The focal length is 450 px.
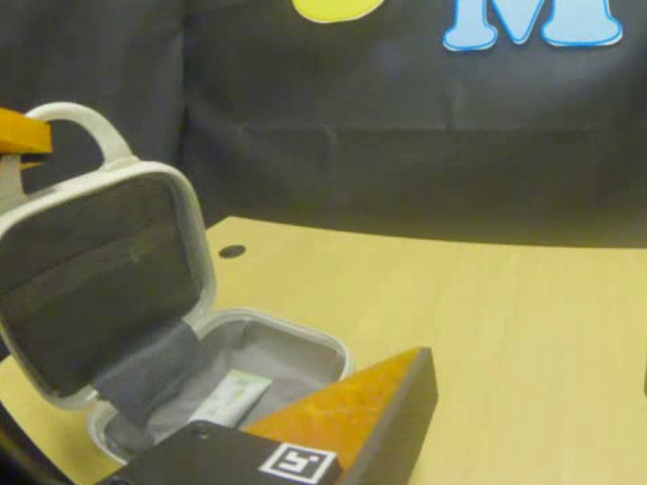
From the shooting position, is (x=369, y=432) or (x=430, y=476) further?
(x=430, y=476)

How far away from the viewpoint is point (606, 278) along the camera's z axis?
0.498m

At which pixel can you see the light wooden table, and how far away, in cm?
(532, 304), 50.1 cm

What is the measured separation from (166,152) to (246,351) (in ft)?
2.751

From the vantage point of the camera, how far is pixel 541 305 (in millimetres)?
493

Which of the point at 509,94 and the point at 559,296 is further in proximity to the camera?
the point at 509,94

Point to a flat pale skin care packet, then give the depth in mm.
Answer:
(231, 398), 461 mm

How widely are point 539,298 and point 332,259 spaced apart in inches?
13.99

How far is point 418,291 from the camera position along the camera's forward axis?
60.0cm

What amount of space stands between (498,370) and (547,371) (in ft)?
0.171

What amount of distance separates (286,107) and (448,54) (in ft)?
1.363

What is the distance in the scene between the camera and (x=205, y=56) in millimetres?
1077

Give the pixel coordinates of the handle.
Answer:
[80,115]

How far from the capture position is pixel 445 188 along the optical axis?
2.666 feet

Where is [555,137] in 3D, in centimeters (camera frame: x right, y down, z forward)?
(39.2, -20.4, 63.9)

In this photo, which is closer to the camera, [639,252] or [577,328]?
[577,328]

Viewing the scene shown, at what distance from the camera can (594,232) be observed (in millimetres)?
670

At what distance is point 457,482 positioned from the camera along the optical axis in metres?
0.313

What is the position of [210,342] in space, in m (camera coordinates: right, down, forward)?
(-0.156, 0.141, 0.526)

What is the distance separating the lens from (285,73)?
0.934m
